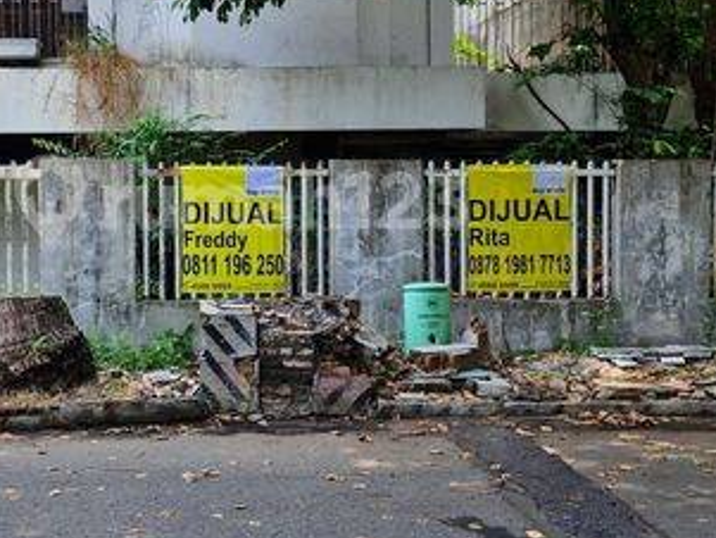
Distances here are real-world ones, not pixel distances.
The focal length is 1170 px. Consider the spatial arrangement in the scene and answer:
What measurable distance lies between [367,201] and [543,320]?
1708mm

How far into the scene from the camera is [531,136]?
1269cm

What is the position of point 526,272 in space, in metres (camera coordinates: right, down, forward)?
(1.34, 0.02, 9.61)

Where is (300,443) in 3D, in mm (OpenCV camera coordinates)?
(-350, 1040, 7040)

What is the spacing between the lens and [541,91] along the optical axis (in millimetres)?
12078

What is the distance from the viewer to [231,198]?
9194 millimetres

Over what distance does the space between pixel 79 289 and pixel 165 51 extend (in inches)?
139

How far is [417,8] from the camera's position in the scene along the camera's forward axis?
1223 cm

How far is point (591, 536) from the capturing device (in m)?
5.16

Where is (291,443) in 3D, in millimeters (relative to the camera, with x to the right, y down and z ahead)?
(-406, 1040, 7034)

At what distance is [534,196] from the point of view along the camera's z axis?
957 centimetres

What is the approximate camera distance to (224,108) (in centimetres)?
1103

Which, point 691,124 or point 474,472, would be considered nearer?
point 474,472

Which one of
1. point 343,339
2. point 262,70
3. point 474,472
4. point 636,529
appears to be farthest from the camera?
point 262,70

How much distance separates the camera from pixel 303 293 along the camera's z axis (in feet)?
30.7

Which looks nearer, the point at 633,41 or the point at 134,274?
the point at 134,274

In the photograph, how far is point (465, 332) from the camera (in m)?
9.45

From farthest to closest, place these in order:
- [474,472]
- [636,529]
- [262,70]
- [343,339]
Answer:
[262,70] → [343,339] → [474,472] → [636,529]

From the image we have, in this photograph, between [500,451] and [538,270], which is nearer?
[500,451]

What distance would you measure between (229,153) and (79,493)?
5.64 meters

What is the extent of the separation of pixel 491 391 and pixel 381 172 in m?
2.11

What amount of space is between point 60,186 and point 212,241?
127cm

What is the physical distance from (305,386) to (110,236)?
2150 millimetres
